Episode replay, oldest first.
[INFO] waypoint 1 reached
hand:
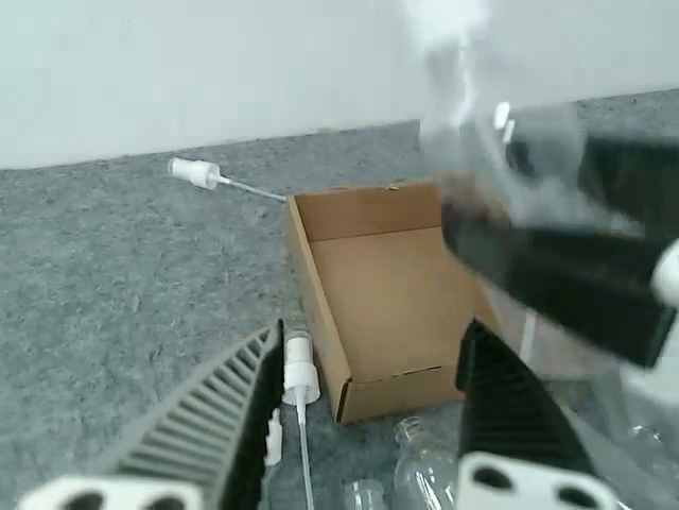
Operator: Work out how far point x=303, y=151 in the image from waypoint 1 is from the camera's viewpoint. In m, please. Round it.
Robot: About 0.56 m
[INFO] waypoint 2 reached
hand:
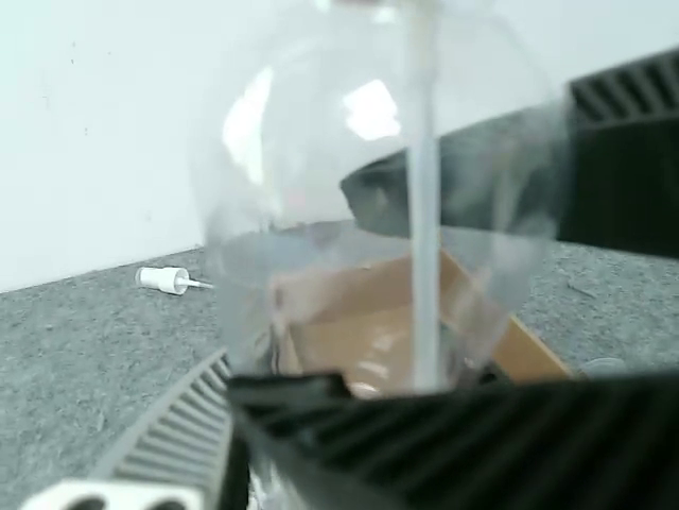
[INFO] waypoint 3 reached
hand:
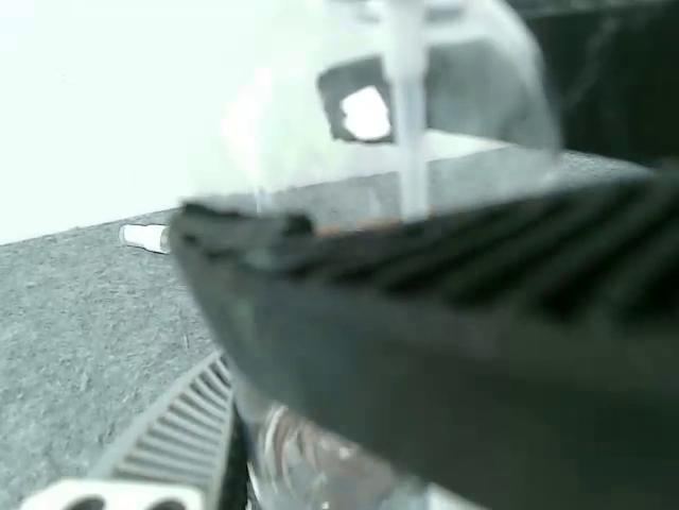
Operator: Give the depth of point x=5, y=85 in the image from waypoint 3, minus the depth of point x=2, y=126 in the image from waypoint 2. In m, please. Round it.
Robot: -0.10 m
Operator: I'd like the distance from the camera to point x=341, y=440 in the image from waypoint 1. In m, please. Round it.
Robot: About 0.29 m
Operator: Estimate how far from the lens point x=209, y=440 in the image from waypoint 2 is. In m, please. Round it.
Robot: About 0.08 m
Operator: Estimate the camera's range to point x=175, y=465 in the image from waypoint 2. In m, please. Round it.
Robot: About 0.08 m
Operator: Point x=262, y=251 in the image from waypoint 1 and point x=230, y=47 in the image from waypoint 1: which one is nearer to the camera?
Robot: Point x=262, y=251 in the image from waypoint 1
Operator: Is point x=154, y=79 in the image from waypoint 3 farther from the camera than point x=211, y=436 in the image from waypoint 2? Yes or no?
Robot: Yes
